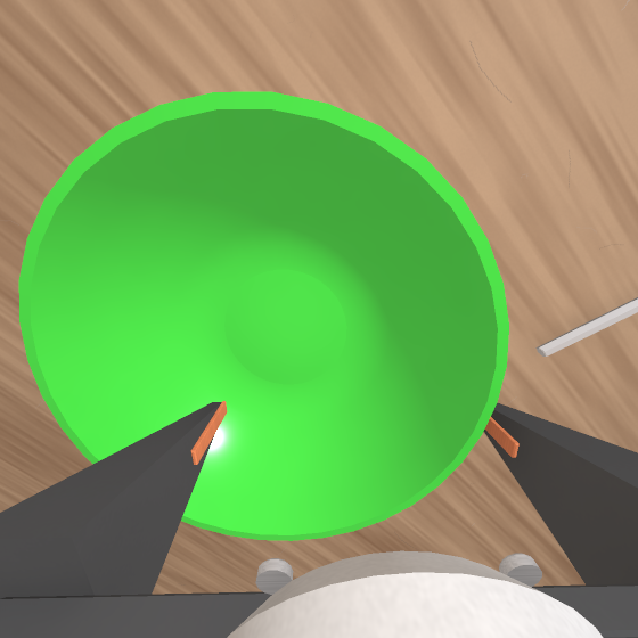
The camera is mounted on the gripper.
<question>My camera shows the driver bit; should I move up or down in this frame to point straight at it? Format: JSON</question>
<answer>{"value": "up"}</answer>
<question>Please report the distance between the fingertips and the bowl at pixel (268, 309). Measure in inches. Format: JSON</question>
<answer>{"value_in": 2.0}</answer>
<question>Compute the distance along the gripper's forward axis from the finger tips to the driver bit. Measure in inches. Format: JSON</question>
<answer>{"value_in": 0.5}</answer>
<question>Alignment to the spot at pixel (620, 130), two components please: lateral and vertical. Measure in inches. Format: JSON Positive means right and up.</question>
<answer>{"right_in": 3.9, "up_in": 4.1}</answer>
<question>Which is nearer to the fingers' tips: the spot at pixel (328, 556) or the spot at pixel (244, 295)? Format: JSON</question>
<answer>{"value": "spot at pixel (244, 295)"}</answer>
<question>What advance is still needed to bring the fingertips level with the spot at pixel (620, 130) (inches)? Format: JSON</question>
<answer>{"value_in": 0.6}</answer>
